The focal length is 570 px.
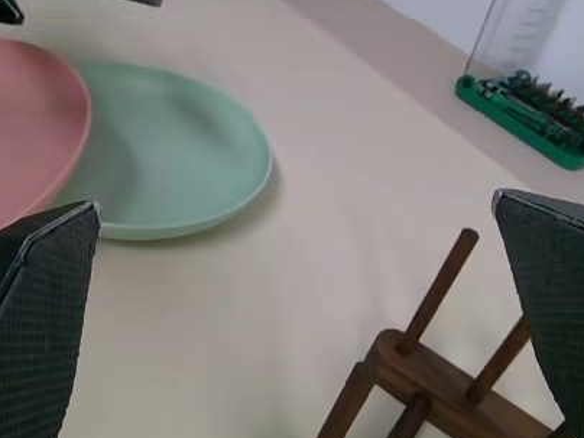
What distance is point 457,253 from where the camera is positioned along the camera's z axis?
0.26m

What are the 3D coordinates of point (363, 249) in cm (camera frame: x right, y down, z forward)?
(4.5, 1.9, 37.1)

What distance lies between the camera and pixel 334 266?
350 millimetres

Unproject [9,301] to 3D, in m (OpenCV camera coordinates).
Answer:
(-0.033, 0.010, 0.064)

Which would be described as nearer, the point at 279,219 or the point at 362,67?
the point at 279,219

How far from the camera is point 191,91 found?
1.437ft

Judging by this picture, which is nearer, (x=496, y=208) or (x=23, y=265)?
(x=23, y=265)

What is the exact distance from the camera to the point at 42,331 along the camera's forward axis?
7.2 centimetres

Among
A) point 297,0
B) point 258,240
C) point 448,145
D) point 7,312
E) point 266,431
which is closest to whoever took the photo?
point 7,312

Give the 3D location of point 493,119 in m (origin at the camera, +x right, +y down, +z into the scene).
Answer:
(0.209, -0.105, 0.604)

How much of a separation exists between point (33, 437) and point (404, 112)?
53.0 cm

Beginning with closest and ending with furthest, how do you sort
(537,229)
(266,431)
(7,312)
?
(7,312)
(537,229)
(266,431)

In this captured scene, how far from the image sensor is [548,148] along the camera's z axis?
567 millimetres

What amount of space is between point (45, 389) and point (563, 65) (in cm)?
70.7

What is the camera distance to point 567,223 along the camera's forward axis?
0.274 ft

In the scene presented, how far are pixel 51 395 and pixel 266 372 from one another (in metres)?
0.21

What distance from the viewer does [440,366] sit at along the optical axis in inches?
11.48

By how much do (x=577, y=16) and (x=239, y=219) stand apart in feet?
1.64

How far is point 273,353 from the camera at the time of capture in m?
0.29

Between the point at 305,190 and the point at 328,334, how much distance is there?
0.419 ft

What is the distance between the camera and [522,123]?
1.905 ft

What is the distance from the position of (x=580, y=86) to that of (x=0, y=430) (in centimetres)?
70.7

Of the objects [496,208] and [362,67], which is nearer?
[496,208]
